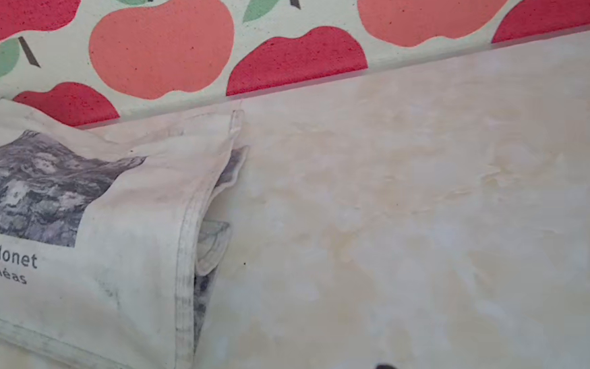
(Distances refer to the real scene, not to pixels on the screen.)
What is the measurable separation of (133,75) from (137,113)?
5.8cm

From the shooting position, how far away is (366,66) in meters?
0.651

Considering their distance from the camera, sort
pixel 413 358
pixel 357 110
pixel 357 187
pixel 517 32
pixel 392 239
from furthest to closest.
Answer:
pixel 517 32
pixel 357 110
pixel 357 187
pixel 392 239
pixel 413 358

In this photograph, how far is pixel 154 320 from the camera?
33.4 centimetres

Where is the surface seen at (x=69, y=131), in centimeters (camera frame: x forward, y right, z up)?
(50.5, -27.1, 5.8)

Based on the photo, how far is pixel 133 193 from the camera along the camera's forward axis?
36.3 centimetres

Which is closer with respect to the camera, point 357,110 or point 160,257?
point 160,257

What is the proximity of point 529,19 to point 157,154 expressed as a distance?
49.8cm

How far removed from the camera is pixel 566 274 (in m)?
0.424

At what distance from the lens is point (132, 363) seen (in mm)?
343

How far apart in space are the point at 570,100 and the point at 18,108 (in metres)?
0.608

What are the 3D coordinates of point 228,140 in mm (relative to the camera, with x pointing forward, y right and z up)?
(446, -65, 40)

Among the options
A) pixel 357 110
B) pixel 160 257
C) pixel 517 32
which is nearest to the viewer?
pixel 160 257

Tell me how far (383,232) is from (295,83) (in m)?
0.257

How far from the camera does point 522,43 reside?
25.02 inches

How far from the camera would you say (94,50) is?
520mm

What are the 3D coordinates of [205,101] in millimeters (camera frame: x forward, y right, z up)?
(617, -121, 107)

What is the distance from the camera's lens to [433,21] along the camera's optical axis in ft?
2.083

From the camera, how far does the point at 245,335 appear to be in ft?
1.235

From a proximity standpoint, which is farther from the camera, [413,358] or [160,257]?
[413,358]

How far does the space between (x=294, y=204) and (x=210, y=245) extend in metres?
0.096

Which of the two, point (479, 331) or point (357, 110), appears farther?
point (357, 110)

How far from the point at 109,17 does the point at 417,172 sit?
37.0 cm
